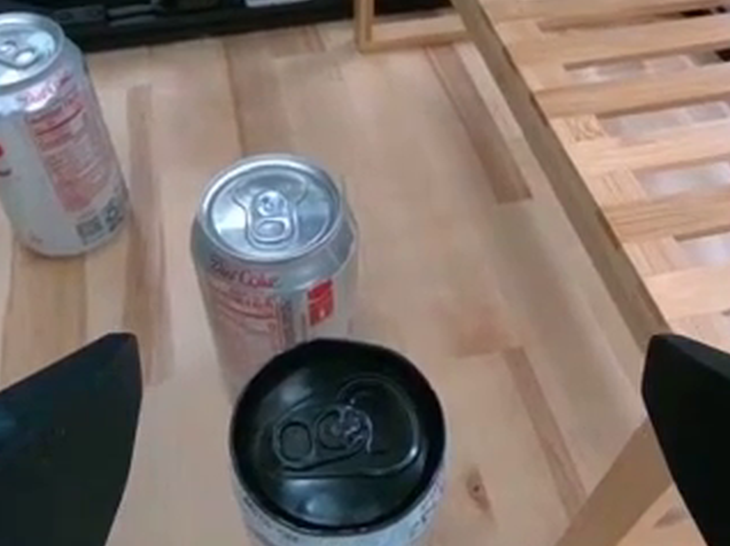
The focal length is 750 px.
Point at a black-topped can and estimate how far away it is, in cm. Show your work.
Position in the image: (338, 432)
Edges: (239, 502), (439, 502)
Apparent size = 439 − 239 = 200 px
True size ≈ 4.8 cm
Depth = focal length × true size / apparent size = 750 × 4.8 / 200 = 18.0 cm
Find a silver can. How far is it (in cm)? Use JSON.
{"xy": [17, 81], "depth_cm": 33.4}
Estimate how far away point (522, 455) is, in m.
0.347
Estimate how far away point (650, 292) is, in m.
0.201
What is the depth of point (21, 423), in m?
0.076
